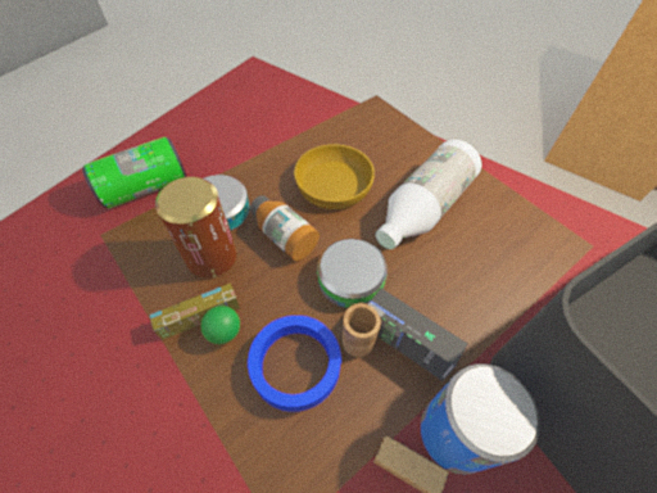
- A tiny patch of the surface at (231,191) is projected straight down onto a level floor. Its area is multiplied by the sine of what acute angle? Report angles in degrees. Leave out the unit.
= 90
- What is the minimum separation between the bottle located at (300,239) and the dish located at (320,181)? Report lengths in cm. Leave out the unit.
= 4
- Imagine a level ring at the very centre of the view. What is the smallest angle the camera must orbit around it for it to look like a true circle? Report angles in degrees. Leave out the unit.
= 35
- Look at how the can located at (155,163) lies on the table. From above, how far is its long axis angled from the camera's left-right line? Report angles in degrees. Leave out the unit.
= 31
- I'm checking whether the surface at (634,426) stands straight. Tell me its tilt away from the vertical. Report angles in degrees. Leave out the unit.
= 0
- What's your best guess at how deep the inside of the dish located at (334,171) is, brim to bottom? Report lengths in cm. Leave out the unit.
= 3
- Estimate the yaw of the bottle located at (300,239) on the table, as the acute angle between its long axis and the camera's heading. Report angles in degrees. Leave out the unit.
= 45
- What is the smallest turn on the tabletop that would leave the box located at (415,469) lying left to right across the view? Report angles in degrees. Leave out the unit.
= 29
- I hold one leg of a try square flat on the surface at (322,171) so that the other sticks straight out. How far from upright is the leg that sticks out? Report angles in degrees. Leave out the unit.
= 1
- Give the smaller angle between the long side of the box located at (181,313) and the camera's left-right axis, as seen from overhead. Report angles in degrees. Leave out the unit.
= 26
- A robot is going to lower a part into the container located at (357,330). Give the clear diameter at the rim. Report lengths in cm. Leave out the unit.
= 3
